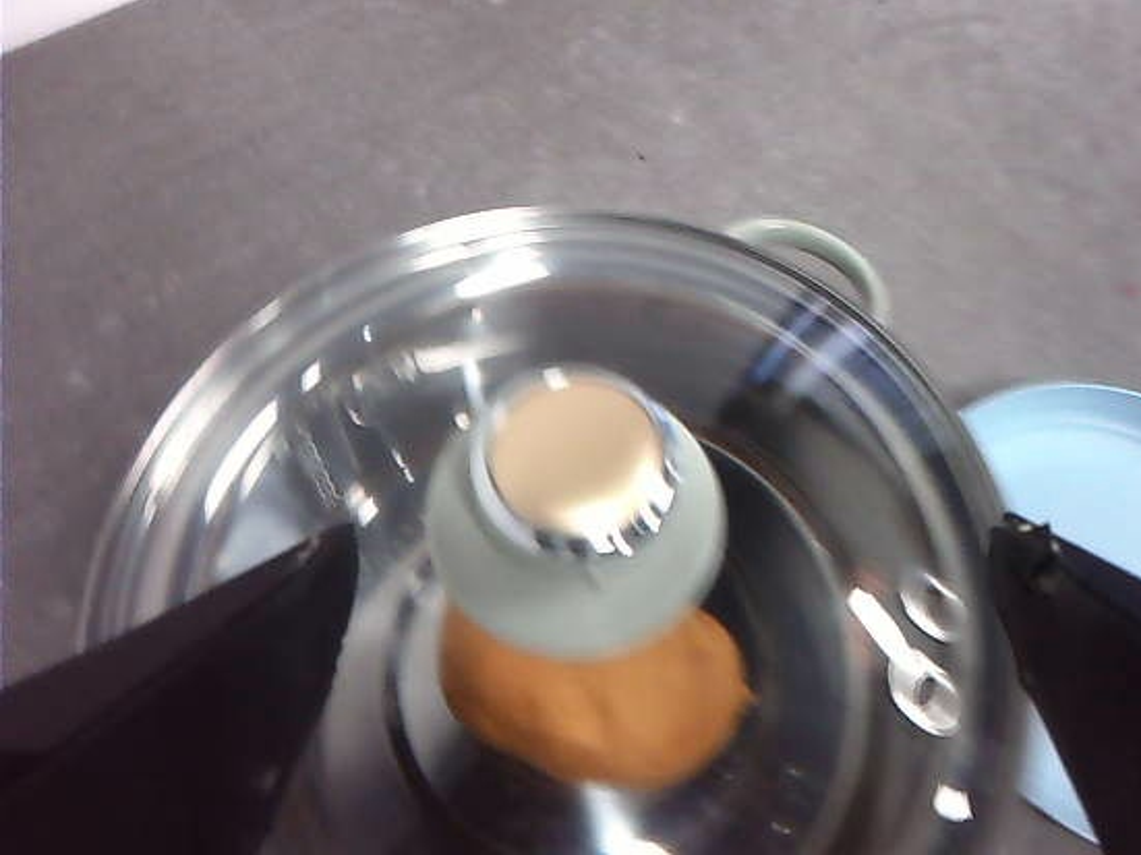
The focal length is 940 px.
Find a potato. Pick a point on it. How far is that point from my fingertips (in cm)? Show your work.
Where the fingertips would meet: pixel (677, 549), depth ≈ 13.3 cm
Potato: pixel (597, 696), depth ≈ 26.8 cm
Forward = object depth − fingertip depth = 26.8 − 13.3 = 13.5 cm
Right of the fingertips ≈ -2.3 cm
Down from the fingertips ≈ 6.9 cm
Total distance = √(forward² + right² + down²) = √(13.5² + (-2.3)² + 6.9²) = 15.3 cm
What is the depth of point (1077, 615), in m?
0.110
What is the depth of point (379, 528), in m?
0.313
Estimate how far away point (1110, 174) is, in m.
0.553
